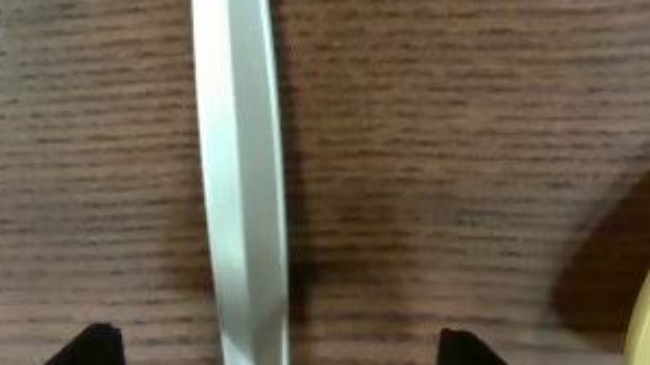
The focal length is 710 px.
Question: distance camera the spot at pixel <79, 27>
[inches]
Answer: approximately 3.8 inches

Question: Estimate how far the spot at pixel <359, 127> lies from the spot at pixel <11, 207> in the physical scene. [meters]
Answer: approximately 0.054 meters

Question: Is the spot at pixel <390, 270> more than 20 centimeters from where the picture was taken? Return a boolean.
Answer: false

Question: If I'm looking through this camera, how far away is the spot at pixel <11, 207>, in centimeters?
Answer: approximately 10.6 centimeters

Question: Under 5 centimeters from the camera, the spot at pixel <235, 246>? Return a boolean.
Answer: false

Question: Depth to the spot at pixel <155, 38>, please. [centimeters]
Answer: approximately 9.8 centimeters

